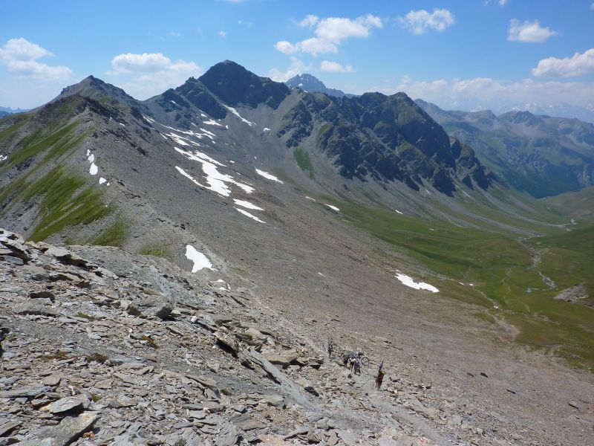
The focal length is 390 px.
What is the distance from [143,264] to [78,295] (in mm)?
14001

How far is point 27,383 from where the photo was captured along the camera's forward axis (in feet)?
47.3

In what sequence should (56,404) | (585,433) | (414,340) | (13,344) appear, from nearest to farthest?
(56,404) < (13,344) < (585,433) < (414,340)

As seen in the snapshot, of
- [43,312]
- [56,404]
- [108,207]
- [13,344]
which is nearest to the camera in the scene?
[56,404]

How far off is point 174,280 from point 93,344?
17.8 m

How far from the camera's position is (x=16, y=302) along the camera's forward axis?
64.9ft

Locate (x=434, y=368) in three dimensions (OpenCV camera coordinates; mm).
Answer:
(16089, 16956, 45688)

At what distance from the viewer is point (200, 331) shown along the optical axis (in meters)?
25.0

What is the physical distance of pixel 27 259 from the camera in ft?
82.9

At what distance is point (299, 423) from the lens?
61.0 ft

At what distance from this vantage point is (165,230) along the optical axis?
2414 inches

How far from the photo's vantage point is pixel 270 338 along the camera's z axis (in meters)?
30.4

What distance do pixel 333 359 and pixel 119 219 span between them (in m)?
49.5

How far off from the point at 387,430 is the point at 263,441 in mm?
8995

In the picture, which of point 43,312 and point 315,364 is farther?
point 315,364

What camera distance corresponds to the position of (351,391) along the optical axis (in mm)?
26844

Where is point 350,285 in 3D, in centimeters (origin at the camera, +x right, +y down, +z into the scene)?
(1082, 1263, 7969)

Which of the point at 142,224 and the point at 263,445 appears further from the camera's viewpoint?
the point at 142,224

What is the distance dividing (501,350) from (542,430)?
120 ft

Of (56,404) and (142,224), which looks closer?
(56,404)

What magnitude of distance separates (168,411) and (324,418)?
27.5 feet

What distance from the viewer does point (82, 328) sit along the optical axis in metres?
19.4

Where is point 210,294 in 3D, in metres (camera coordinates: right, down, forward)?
(-8.31, 6.88, 37.56)
